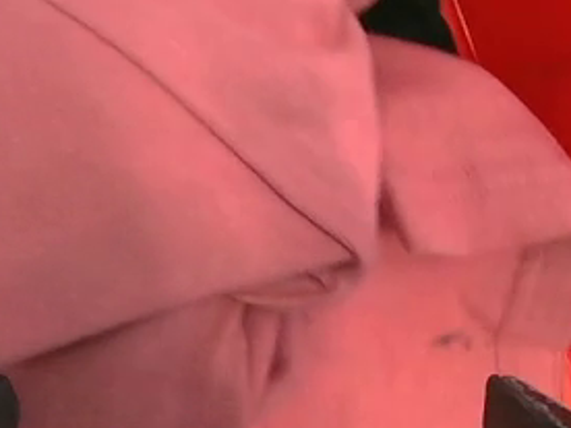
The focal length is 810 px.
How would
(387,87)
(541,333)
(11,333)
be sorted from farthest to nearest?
1. (541,333)
2. (387,87)
3. (11,333)

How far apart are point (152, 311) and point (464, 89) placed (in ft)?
0.332

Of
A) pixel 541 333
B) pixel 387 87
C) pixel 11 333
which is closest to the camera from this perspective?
pixel 11 333

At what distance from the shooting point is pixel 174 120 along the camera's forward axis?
0.151 meters

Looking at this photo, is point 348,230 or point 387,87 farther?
point 387,87

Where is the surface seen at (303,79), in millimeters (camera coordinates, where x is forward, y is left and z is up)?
(161, -3, 26)

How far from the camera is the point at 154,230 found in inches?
5.81

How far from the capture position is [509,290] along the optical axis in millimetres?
231

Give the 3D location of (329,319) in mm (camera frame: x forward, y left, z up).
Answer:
(230, -13, -30)

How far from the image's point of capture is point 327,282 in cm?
16.5

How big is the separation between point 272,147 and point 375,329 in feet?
0.308

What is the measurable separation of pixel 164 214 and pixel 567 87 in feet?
0.418

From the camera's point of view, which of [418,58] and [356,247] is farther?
[418,58]

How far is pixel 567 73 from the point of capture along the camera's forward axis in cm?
21.9

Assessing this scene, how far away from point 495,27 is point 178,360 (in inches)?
5.64

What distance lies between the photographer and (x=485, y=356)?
24.0 cm

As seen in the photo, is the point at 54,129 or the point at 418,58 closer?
the point at 54,129

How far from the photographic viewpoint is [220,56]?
0.511 ft

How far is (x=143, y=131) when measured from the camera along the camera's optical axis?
14.8 centimetres

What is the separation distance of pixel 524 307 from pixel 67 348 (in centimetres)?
13.5

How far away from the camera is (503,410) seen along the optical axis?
5.27 inches

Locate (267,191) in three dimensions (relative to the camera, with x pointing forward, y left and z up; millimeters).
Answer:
(157, 3, 4)
